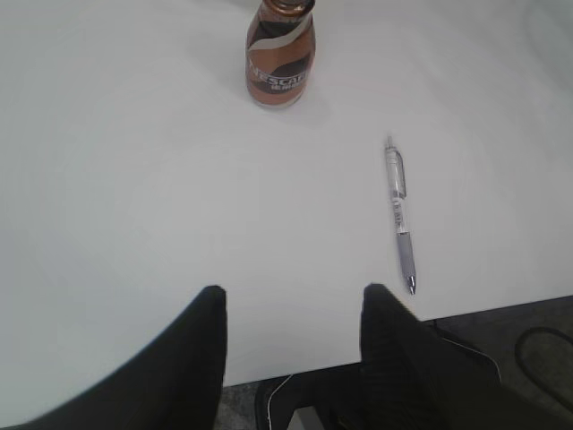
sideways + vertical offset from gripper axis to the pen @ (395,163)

0.098 metres right, 0.045 metres down

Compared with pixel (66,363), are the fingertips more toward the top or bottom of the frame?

Top

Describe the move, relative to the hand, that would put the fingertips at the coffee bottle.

0.008 metres left, 0.063 metres up, 0.245 metres forward

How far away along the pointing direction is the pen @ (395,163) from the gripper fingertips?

About 0.303 metres

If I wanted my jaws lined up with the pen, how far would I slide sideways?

0.098 metres right

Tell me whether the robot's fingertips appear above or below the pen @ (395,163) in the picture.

Below

